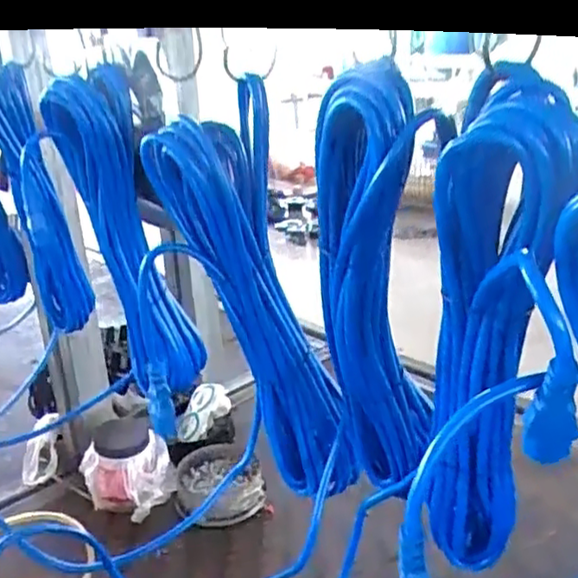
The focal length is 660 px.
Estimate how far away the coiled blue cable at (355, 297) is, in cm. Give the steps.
Opposite edges: (386, 55), (383, 486)
True size ≈ 31.3 cm
Apparent size = √((386 − 383)² + (486 − 55)²) = 431 px
Depth = focal length × true size ÷ apparent size = 660 × 31.3 ÷ 431 = 47.9 cm
